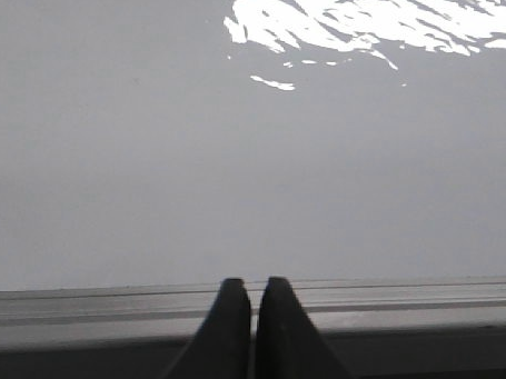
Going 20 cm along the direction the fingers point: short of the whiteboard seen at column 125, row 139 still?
No.
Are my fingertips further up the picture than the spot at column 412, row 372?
Yes.
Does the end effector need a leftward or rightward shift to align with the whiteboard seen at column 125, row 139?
Should be left.
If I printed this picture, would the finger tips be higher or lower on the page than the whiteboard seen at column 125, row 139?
In the picture, the finger tips appear lower than the whiteboard seen at column 125, row 139.
